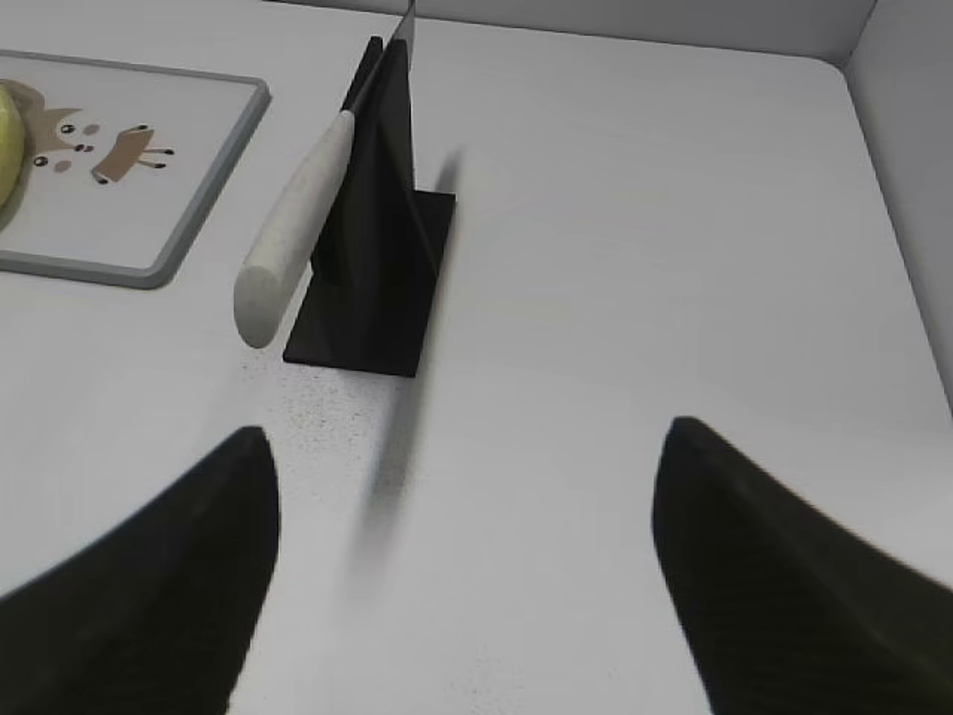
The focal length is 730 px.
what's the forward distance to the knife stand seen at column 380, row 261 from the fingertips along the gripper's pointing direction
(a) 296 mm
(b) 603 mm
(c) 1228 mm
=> a
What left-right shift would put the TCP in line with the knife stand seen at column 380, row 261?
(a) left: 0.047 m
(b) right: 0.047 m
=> a
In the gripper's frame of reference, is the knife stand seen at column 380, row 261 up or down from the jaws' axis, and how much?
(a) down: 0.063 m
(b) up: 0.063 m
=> a
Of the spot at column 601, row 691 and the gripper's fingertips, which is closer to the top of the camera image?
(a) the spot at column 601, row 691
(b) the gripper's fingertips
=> b
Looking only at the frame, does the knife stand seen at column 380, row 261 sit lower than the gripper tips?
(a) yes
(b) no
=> b
